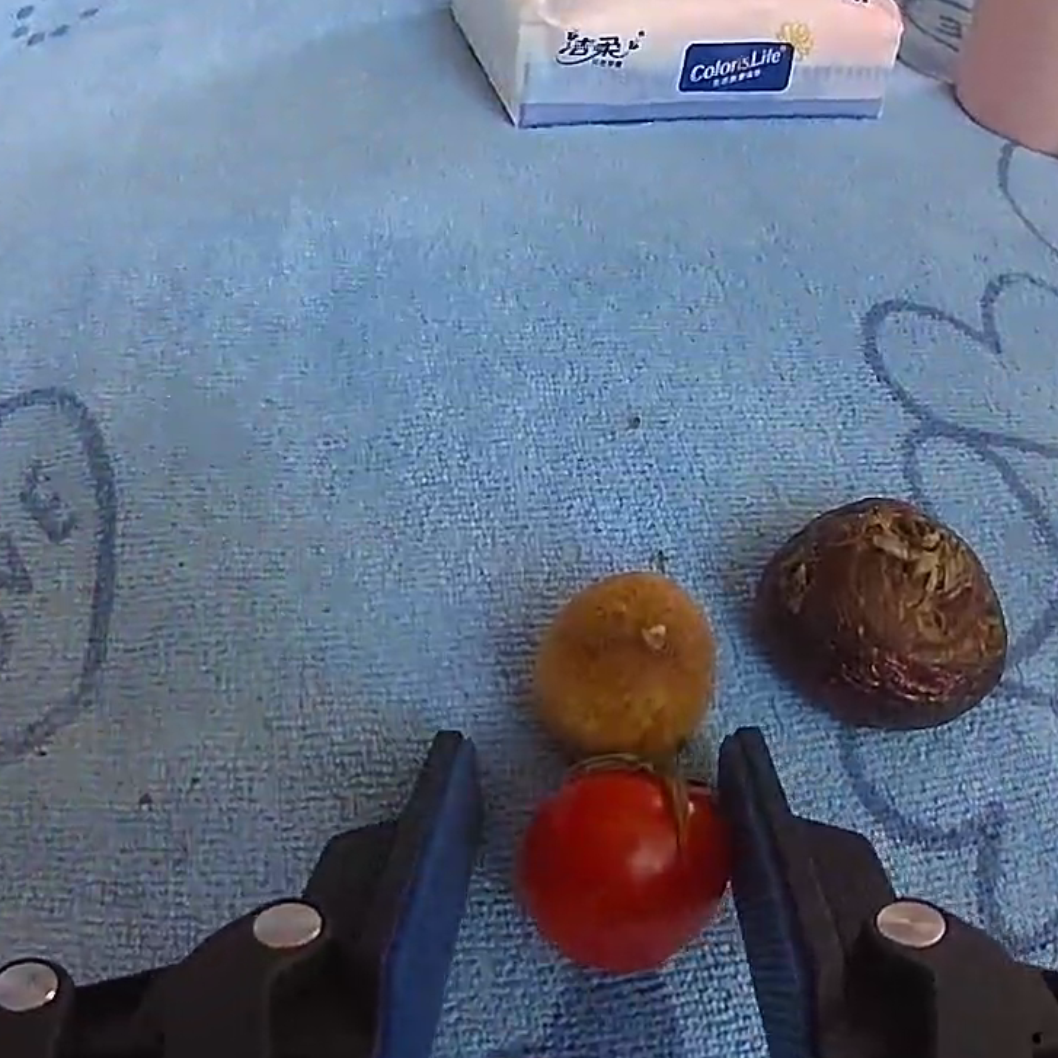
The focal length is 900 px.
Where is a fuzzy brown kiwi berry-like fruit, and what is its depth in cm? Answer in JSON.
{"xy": [626, 659], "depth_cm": 11.8}
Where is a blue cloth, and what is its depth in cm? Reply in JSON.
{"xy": [315, 325], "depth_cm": 17.2}
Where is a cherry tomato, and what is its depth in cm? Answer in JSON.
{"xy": [626, 869], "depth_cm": 10.1}
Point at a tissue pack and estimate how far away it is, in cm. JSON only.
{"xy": [681, 2], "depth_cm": 21.4}
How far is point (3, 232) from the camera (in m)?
0.181
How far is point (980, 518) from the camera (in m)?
0.165
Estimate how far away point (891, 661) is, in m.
0.126
